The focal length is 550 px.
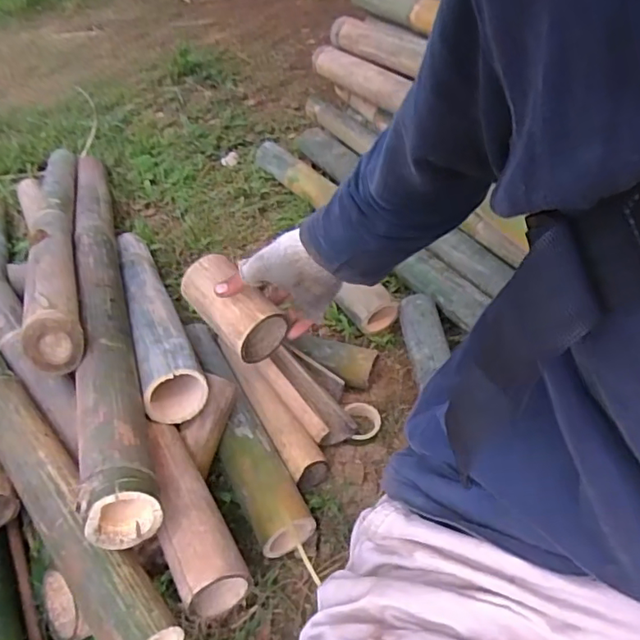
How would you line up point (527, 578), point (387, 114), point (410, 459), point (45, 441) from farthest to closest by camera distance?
1. point (387, 114)
2. point (45, 441)
3. point (410, 459)
4. point (527, 578)

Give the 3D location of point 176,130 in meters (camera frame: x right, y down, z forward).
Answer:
(-0.434, -0.572, 1.656)

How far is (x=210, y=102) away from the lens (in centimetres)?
183.4

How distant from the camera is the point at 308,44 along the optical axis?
2290 millimetres

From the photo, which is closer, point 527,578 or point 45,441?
point 527,578

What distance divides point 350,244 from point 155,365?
0.28m

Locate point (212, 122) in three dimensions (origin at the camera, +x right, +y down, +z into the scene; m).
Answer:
(-0.331, -0.605, 1.686)

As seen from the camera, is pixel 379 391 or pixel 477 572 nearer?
pixel 477 572

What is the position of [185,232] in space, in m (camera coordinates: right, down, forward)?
(-0.285, -0.185, 1.167)

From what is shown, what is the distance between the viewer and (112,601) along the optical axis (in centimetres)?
44.8

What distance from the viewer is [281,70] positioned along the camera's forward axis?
2.05m

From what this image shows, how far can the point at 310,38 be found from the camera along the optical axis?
2376mm

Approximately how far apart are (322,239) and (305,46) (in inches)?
79.76

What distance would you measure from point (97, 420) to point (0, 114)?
1664mm

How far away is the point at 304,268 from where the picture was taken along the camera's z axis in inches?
23.76

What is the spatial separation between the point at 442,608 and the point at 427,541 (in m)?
0.04

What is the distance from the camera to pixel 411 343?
2.797ft

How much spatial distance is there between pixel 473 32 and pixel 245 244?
3.331ft

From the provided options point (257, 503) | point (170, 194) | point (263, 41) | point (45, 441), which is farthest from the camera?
point (263, 41)

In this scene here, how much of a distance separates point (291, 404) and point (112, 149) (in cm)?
112.5

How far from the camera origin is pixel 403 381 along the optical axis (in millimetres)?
850

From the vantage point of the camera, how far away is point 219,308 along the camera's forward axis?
665 mm

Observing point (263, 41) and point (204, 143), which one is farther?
point (263, 41)
